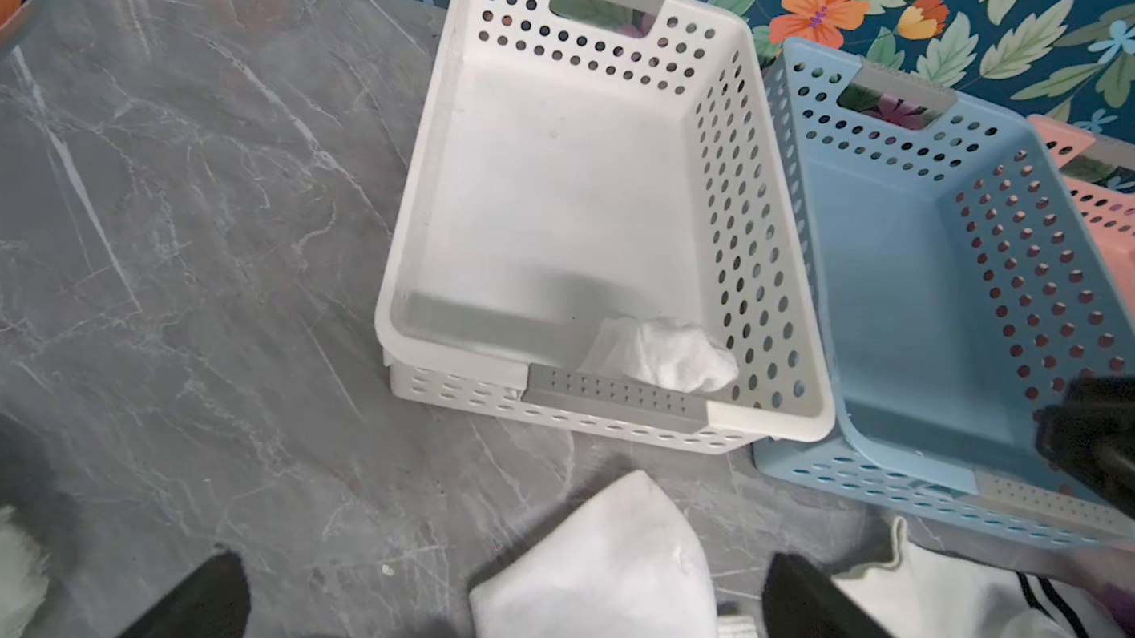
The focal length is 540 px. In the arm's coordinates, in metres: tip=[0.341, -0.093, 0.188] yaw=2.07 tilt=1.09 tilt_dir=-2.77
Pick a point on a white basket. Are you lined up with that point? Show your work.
White basket: at (597, 195)
Spot straight below the gripper: (419, 637)
Error right in the image ≈ 0.097 m
Error up in the image ≈ 0.249 m
Image right, in the arm's axes = (cos(yaw), sin(yaw)) = (cos(2.07), sin(2.07)) = (-0.479, 0.878)
Image up, in the arm's axes = (-sin(yaw), cos(yaw)) = (-0.878, -0.479)
Move = error right · image right + error up · image up = 0.097 · (-0.479, 0.878) + 0.249 · (-0.878, -0.479) = (-0.265, -0.034) m
New position = tip + move = (0.341, -0.093) + (-0.265, -0.034) = (0.076, -0.127) m
Length of the move = √((-0.265)² + (-0.034)²) = 0.267 m
Lined up (within 0.02 m)? 0.267 ≥ 0.02, so no
